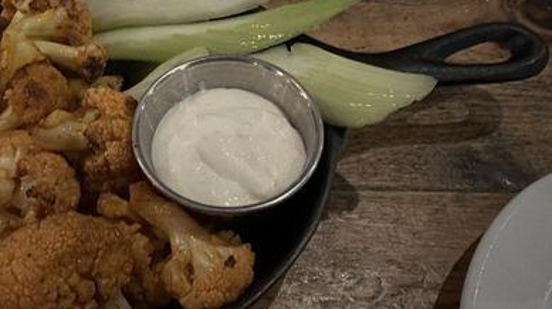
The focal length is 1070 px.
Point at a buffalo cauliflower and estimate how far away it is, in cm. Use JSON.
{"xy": [54, 274], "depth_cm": 36.1}
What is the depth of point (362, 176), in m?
0.460
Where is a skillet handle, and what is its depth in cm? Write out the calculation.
Pixel: (466, 40)
Edge pixels: (372, 61), (548, 51)
Size in pixels = sqrt((548 - 372)**2 + (61 - 51)**2) = 176 px
Actual size ~ 7.2 cm
Depth = focal length * actual size / size in pixels = 1070 * 7.2 / 176 = 43.8 cm
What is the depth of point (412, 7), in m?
0.521
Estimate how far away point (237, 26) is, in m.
0.443
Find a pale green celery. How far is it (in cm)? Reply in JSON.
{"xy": [230, 29], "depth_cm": 44.2}
